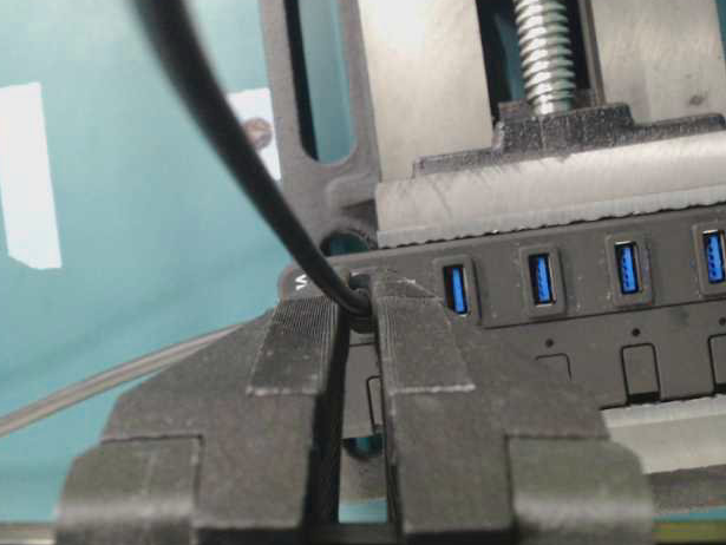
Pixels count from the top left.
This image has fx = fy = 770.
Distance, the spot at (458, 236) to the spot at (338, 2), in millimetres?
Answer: 100
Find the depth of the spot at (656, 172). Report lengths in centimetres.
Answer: 18.6
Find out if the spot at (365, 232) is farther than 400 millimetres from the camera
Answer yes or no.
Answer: no
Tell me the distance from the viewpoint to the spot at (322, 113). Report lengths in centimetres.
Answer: 24.9
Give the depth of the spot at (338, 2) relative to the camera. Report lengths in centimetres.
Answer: 24.6
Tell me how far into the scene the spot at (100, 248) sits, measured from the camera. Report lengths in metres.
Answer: 0.254
